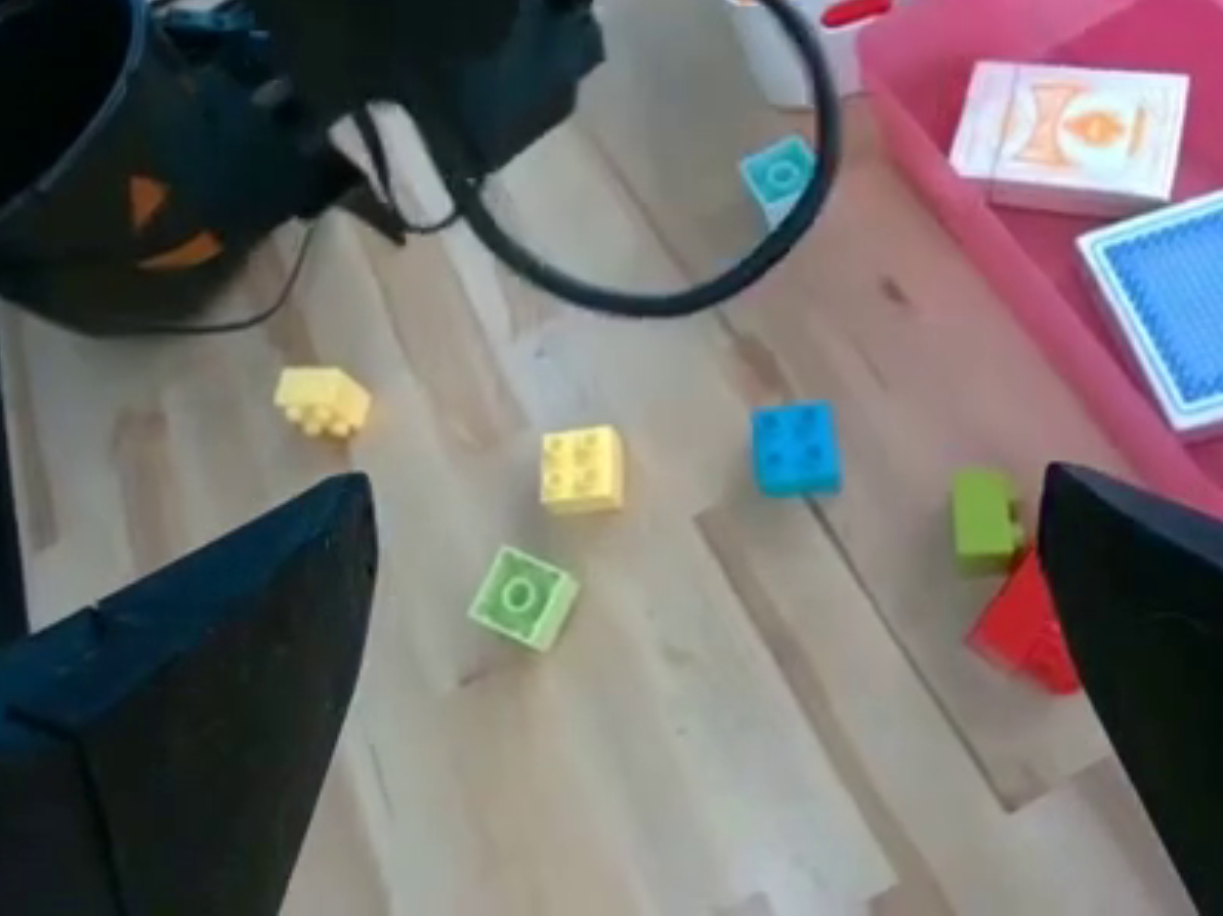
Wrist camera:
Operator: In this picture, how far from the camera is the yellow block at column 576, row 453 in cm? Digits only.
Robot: 43.6
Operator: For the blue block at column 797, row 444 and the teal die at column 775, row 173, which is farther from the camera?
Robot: teal die
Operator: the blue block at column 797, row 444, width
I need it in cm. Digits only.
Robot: 3.3
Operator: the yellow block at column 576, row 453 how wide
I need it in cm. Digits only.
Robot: 3.5
